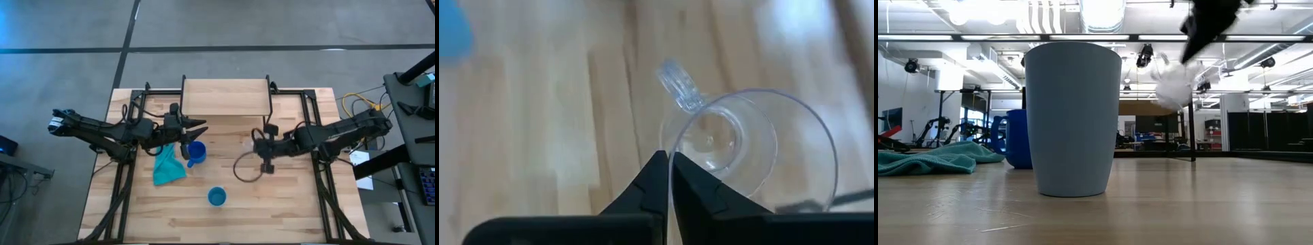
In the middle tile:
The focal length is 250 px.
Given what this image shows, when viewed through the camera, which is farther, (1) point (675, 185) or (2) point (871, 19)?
(2) point (871, 19)

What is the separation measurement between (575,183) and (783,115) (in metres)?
0.270

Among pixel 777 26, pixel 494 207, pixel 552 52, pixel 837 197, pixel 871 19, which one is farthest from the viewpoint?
pixel 871 19

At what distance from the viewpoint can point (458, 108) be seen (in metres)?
0.244

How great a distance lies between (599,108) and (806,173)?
0.272 meters

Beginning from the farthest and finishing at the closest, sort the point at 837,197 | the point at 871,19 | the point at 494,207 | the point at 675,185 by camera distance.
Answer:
1. the point at 871,19
2. the point at 837,197
3. the point at 494,207
4. the point at 675,185

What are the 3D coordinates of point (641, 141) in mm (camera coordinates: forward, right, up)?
(280, -17, -22)

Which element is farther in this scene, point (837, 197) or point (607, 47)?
point (837, 197)

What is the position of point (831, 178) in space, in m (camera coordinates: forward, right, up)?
(0.328, 0.229, -0.073)

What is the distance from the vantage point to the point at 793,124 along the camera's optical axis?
33.1 centimetres

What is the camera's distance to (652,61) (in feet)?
0.991

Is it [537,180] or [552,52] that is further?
[552,52]

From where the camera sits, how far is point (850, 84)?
0.368 meters

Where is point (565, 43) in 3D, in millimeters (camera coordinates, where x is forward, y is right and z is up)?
(282, -105, 92)

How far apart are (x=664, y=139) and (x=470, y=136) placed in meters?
0.200

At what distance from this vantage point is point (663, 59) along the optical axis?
0.306 meters

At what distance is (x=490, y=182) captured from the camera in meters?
0.238

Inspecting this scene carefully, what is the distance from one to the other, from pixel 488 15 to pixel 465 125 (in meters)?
0.125

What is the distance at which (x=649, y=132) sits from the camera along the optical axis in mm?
284

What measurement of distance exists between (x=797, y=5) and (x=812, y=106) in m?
0.158

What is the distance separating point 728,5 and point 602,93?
216mm

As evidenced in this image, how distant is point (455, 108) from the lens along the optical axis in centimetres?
24.3

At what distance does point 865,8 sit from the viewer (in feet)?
1.335
